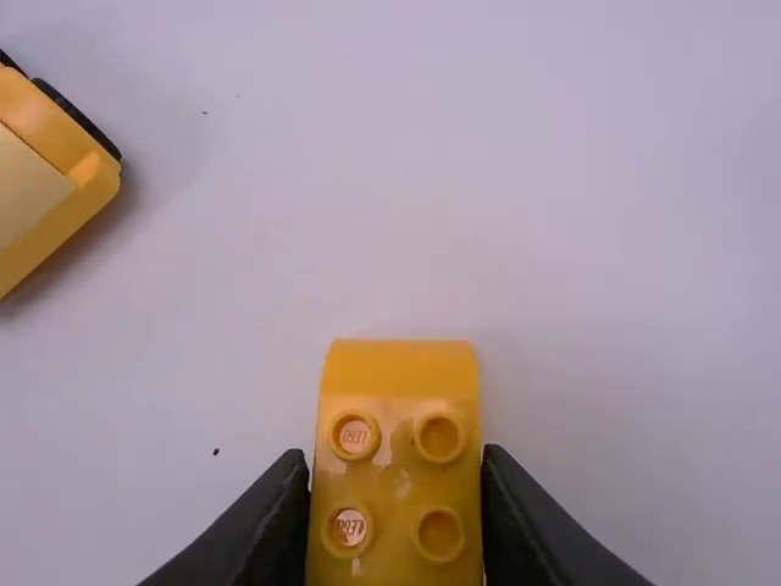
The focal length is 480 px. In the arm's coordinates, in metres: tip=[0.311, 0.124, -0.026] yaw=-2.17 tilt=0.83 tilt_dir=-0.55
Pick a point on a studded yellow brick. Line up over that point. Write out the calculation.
Studded yellow brick: at (397, 477)
Going straight down, the gripper lands at: (395, 474)
Gap right in the picture ≈ 0.001 m
Gap up in the picture ≈ -0.001 m
Picture right, in the arm's axes = (cos(yaw), sin(yaw)) = (cos(-2.17), sin(-2.17)) = (-0.564, -0.826)
Picture up, in the arm's axes = (-sin(yaw), cos(yaw)) = (0.826, -0.564)
Move = gap right × picture right + gap up × picture up = 0.001 × (-0.564, -0.826) + (-0.001) × (0.826, -0.564) = (-0.001, 0.000) m
New position = tip + move = (0.311, 0.124) + (-0.001, 0.000) = (0.310, 0.124) m
Length of the move = √((-0.001)² + 0.000²) = 0.001 m
Lined up before moving (within 0.02 m)? 0.001 < 0.02, so yes
